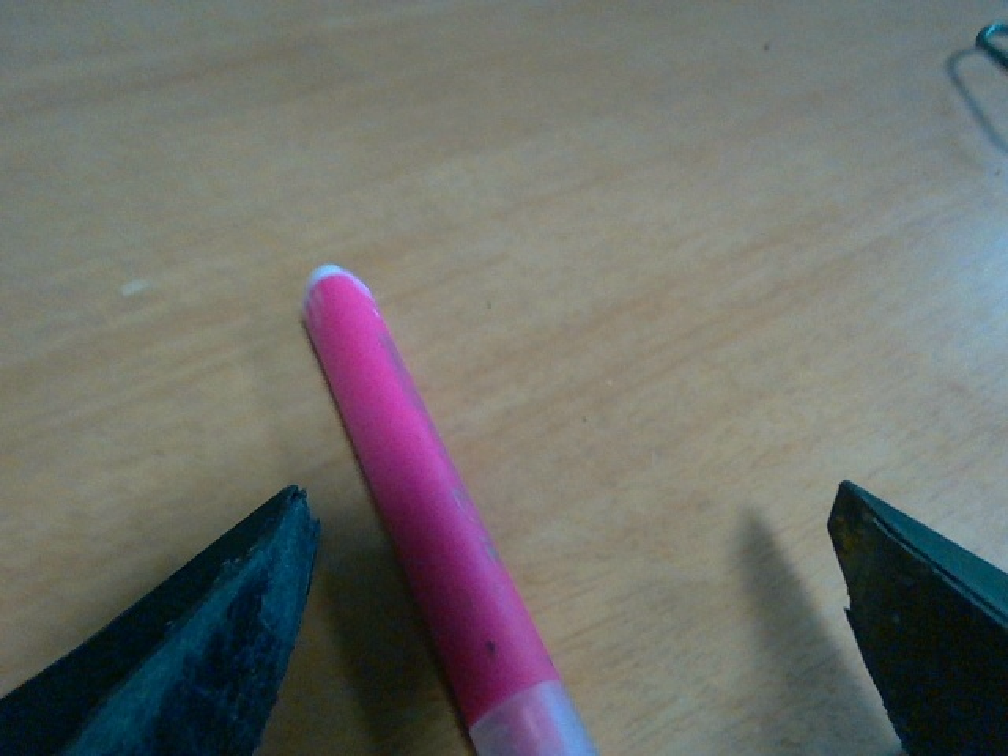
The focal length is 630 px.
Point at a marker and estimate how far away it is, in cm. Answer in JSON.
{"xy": [520, 712], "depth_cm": 8.8}
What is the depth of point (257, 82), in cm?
21.1
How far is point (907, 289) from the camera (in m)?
0.17
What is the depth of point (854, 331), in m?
0.15
